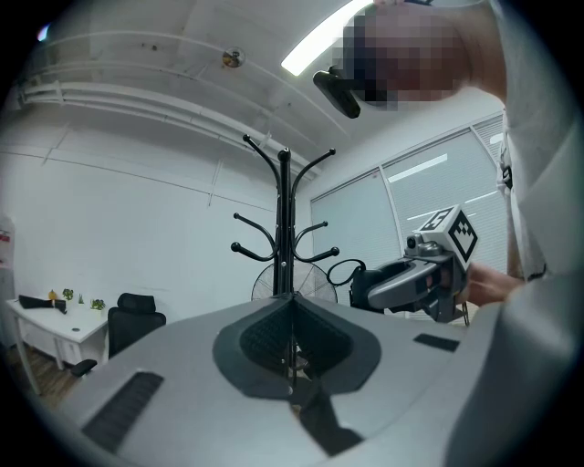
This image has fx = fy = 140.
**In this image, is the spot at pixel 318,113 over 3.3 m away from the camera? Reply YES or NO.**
NO

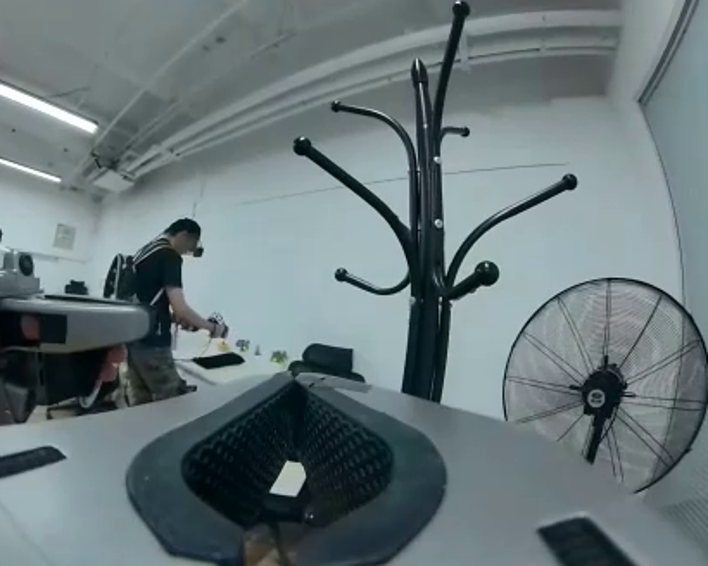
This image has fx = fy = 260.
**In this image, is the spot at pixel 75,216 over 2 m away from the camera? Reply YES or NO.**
YES

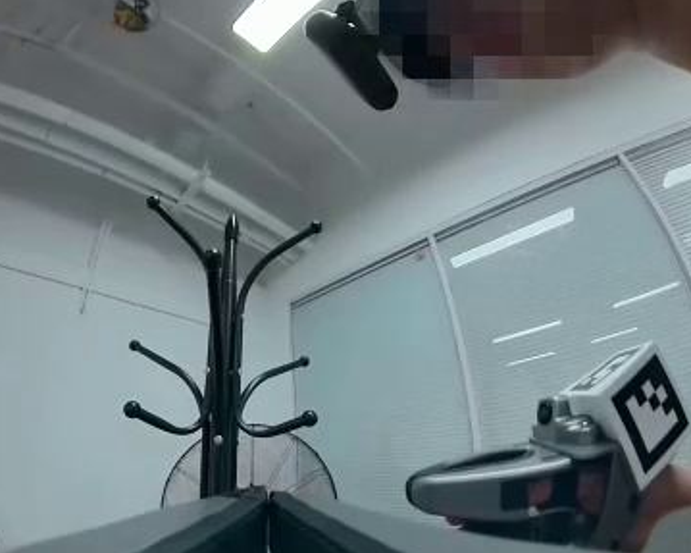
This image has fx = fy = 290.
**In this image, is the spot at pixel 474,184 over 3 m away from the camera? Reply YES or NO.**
NO

